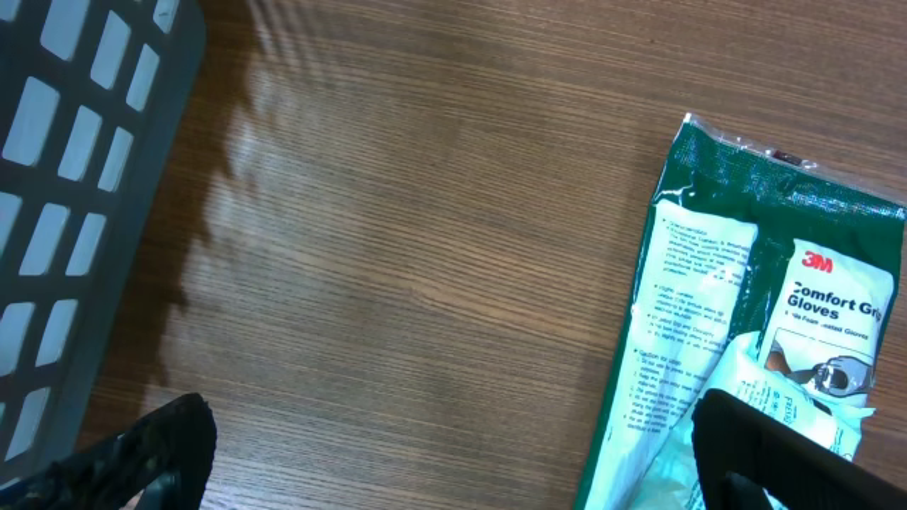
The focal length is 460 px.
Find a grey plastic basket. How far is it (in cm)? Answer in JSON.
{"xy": [99, 55], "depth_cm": 16.4}
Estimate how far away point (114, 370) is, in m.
0.233
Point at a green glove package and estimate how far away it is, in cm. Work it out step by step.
Position in the image: (770, 262)
Edges: (626, 310), (872, 372)
Size in the image = sqrt((872 - 626)^2 + (372 - 310)^2) = 254 px
True size: about 13.0 cm
Depth = focal length * true size / size in the image = 460 * 13.0 / 254 = 23.5 cm
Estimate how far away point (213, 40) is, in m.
0.249
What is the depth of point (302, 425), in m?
0.234
